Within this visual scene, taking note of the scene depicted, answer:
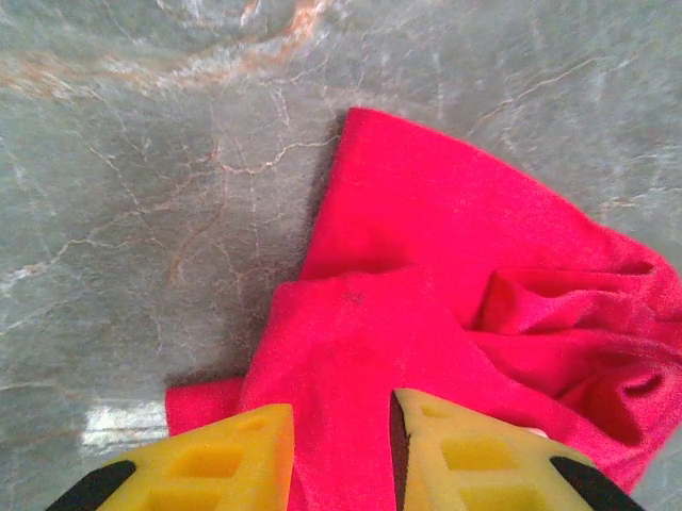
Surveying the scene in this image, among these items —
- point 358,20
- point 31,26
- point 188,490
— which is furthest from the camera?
point 358,20

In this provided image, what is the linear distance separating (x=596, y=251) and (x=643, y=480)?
18.5cm

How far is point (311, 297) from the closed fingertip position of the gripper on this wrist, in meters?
0.043

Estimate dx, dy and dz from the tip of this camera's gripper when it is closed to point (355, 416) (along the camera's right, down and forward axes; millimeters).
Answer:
(5, 18, 43)

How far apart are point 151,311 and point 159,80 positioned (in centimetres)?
6.7

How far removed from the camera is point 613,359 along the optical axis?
192 mm

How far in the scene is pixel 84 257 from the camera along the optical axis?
11.7cm

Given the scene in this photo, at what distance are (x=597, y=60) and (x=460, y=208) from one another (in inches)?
3.51

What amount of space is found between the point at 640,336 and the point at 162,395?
0.213m

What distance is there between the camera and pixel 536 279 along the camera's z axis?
0.167 metres

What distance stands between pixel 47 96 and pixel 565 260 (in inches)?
7.36

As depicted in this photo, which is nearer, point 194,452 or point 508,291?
point 194,452

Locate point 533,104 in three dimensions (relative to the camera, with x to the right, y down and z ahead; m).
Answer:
(0.077, -0.059, 0.161)

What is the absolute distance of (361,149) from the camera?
13.5 centimetres

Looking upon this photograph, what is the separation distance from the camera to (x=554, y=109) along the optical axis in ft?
0.544

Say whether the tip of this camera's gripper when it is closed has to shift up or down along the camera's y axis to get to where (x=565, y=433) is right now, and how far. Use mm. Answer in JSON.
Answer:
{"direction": "down", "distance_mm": 42}

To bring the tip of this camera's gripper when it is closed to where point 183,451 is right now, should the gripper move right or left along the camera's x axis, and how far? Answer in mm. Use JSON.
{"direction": "left", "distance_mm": 26}

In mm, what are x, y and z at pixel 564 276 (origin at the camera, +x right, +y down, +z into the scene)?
(94, 8, 171)

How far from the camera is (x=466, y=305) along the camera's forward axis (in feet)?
0.525

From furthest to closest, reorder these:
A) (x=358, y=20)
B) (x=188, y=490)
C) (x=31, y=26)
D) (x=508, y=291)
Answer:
1. (x=508, y=291)
2. (x=358, y=20)
3. (x=31, y=26)
4. (x=188, y=490)

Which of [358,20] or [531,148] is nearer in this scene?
[358,20]

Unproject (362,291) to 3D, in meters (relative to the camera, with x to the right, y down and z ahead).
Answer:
(0.009, 0.011, 0.133)

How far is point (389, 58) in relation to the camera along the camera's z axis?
0.135 metres

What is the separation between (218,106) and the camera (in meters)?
0.120

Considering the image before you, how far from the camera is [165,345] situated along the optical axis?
13.1 cm

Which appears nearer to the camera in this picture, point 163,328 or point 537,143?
point 163,328

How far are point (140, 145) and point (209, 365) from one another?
72 millimetres
